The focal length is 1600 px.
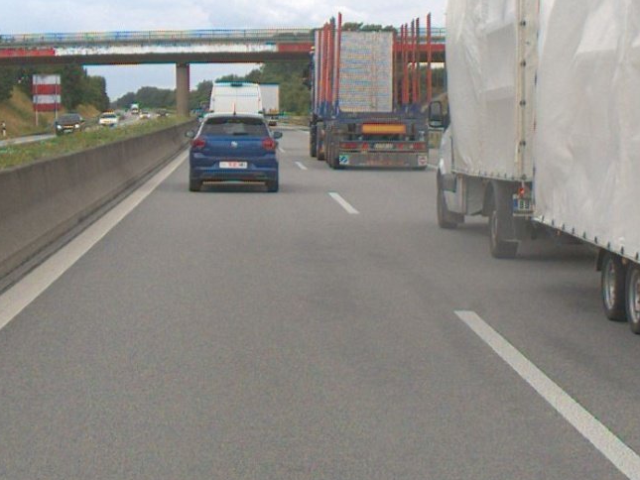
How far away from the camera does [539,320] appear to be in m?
11.9

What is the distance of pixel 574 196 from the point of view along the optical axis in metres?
12.7

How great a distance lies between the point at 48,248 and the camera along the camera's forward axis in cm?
1774

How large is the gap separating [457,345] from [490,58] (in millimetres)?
7240

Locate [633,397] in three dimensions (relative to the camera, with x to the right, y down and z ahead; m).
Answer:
(1.70, 0.81, 8.86)

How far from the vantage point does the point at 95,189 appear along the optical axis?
81.2 ft

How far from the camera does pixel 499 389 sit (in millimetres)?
9050

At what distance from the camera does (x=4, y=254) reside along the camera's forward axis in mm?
14784

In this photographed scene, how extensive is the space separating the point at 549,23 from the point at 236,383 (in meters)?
6.56

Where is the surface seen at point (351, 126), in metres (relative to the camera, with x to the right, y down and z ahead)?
(0.81, -2.79, 41.05)

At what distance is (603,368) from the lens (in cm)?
980

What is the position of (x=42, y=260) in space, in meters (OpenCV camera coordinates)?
(-2.87, 0.19, 16.52)

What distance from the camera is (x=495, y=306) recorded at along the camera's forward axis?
42.1ft

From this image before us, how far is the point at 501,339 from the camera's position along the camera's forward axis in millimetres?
10981
